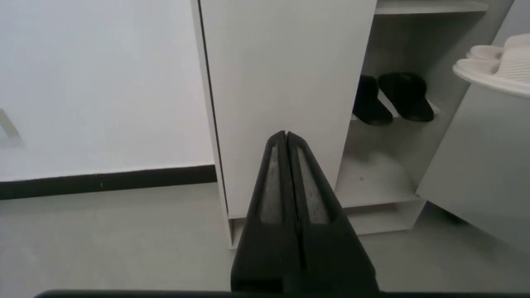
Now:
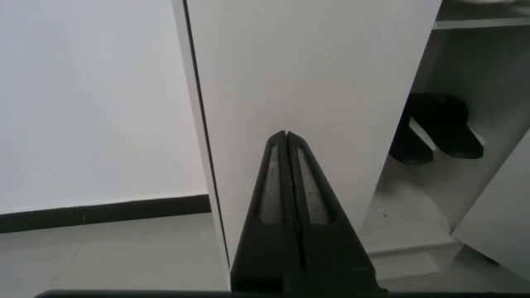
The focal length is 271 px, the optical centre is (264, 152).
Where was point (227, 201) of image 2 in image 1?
[229, 146]
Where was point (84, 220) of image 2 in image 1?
[102, 187]
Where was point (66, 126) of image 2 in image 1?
[92, 100]
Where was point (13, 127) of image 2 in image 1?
[48, 101]
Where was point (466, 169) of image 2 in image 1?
[426, 134]
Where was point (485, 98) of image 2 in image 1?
[438, 74]
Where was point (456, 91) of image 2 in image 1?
[418, 71]
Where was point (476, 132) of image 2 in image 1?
[431, 102]
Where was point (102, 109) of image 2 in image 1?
[123, 85]
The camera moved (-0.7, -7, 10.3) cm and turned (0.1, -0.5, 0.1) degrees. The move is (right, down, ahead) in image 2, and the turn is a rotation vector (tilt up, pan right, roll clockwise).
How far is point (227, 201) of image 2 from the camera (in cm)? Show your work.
Same point in image 1: (229, 146)
Lens distortion: small
With the camera's turn undone = (229, 146) rotated by (-0.1, 0.5, -0.1) degrees = (231, 147)
Disparity in y = 147 - 201 = -54 px
Pixels from centre = 147 - 152 = -5 px
Depth = (focal length · move down - pixels from centre · move ahead) / disparity = (271 · (-7) - (-5) · 10.3) / (-54) = (-1897 - (-51.5)) / (-54) = -1845.5 / (-54) = 34.2 cm
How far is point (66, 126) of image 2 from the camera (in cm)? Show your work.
Same point in image 1: (92, 100)
Lens distortion: small
With the camera's turn undone = (92, 100) rotated by (-0.1, 0.5, -0.1) degrees = (95, 101)
Disparity in x = 95 - 66 = 29 px
Pixels from centre = 95 - 264 = -169 px
Depth = (focal length · move right - pixels from centre · move ahead) / disparity = (271 · (-0.7) - (-169) · 10.3) / 29 = (-189.7 - (-1740.7)) / 29 = 1551 / 29 = 53.5 cm
